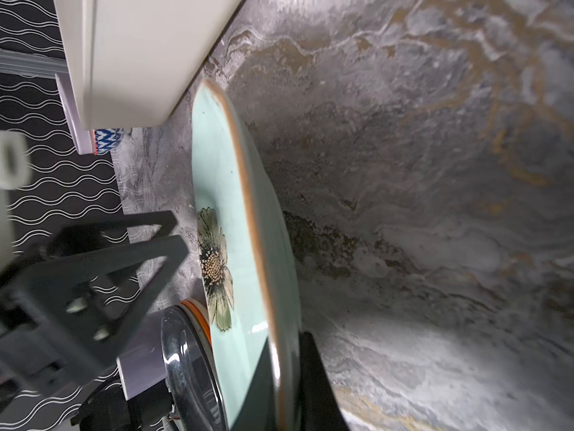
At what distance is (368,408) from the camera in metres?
0.126

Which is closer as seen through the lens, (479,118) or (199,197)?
(479,118)

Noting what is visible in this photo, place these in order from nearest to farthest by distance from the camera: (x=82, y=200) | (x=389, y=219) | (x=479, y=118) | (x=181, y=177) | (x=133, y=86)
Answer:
(x=479, y=118), (x=389, y=219), (x=133, y=86), (x=181, y=177), (x=82, y=200)

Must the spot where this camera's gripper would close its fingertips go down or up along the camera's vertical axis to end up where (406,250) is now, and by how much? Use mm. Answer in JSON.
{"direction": "up", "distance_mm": 35}

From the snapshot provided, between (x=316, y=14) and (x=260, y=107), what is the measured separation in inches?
2.25

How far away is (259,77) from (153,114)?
15.3cm

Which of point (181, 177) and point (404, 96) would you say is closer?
point (404, 96)

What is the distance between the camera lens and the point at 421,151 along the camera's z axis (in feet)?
0.284

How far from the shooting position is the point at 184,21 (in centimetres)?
14.1

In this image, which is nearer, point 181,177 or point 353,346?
point 353,346

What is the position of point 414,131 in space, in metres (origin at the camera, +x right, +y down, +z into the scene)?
(0.047, -0.029, 0.087)

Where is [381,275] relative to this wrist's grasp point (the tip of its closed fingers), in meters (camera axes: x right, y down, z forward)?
(0.042, -0.023, 0.012)

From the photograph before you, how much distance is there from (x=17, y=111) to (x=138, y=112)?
69.4cm

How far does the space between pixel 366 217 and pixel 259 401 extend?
0.076 metres

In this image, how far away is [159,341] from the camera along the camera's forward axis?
0.326 m

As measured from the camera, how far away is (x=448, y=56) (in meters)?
0.075

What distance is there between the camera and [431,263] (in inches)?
3.57

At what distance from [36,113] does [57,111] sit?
4.4cm

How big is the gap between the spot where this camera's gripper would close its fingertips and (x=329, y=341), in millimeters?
55

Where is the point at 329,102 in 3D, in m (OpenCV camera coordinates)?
(0.020, -0.050, 0.112)

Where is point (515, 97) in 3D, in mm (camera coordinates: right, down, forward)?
(64, -31, 66)

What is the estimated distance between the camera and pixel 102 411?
0.395 m

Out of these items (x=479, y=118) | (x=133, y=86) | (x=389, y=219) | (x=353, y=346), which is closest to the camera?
(x=479, y=118)

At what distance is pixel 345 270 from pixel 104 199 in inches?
31.83

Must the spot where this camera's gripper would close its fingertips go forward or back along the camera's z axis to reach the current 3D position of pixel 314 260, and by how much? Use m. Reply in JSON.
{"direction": "forward", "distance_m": 0.043}

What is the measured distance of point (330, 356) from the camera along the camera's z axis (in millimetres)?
141

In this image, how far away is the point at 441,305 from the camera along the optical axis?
9.1cm
